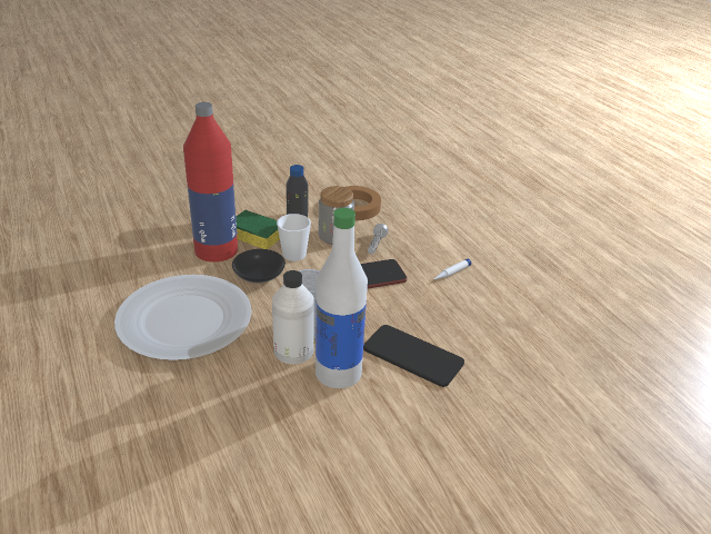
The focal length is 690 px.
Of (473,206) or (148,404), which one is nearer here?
(148,404)

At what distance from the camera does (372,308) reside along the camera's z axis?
1.274m

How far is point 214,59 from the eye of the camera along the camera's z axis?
2354 mm

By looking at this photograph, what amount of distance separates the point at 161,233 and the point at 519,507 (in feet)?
2.967

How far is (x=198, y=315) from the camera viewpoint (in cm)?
123.0

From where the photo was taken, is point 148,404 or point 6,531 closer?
point 6,531

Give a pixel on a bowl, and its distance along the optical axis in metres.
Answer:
(258, 265), 1.364 metres

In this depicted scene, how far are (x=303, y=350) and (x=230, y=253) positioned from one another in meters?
0.339

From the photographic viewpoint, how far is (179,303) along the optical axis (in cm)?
125.6

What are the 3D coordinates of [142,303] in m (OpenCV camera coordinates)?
(-0.385, 0.065, 1.241)

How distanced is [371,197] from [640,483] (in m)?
0.829

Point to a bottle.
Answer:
(293, 320)

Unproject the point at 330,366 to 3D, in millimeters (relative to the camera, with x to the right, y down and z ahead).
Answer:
(-39, 155, 1079)

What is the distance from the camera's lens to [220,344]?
115.5 cm

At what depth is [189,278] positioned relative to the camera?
1302 mm

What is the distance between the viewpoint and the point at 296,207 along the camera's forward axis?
1485 mm

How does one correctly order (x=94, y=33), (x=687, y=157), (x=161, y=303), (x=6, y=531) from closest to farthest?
(x=6, y=531) < (x=161, y=303) < (x=687, y=157) < (x=94, y=33)

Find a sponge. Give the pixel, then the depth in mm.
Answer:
[257,229], 1415 mm

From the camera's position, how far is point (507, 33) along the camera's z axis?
2.706m

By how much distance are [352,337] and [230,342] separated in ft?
0.769

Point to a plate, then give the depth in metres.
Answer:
[182, 317], 1.223 metres
